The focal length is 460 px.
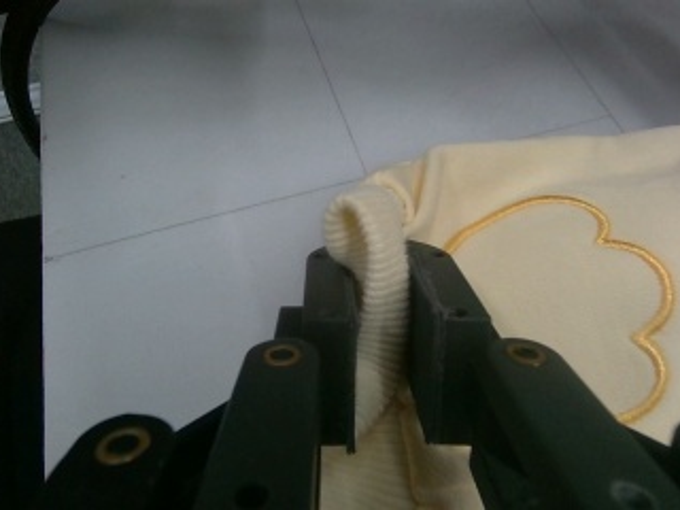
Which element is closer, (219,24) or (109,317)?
(109,317)

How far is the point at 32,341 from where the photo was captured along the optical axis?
0.193 m

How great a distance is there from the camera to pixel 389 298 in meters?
0.091

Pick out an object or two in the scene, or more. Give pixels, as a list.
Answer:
- ribbed cuff (368, 268)

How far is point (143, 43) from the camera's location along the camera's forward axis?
7.36 inches

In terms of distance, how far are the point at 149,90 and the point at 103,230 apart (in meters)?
0.061

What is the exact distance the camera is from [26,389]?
183 millimetres

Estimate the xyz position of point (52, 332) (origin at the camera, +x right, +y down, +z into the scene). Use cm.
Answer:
(-8.6, 2.3, 13.5)

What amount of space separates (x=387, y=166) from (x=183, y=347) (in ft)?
0.290

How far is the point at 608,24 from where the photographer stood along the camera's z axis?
19.0 cm

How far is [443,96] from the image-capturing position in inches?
6.82

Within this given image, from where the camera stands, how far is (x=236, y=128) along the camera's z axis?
6.59 inches

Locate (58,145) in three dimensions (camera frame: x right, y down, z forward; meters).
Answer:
(-0.102, -0.040, 0.165)

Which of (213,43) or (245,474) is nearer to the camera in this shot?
(245,474)

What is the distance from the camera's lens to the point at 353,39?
187 mm

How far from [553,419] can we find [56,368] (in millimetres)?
131

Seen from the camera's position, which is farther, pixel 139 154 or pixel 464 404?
pixel 139 154

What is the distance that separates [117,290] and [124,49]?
0.106 metres
